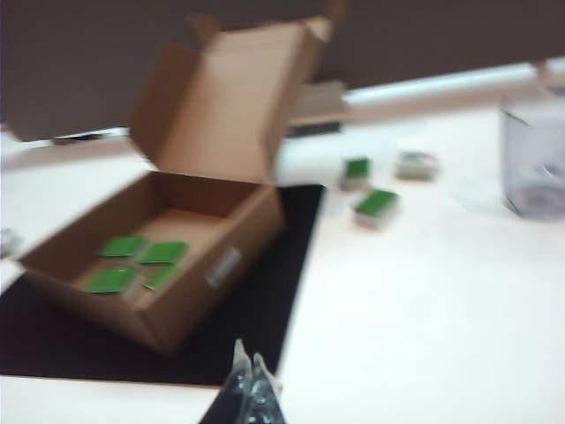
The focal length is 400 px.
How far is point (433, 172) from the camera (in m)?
0.471
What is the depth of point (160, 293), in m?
0.313
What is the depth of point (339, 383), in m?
0.283
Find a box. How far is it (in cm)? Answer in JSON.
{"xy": [213, 112], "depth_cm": 50.8}
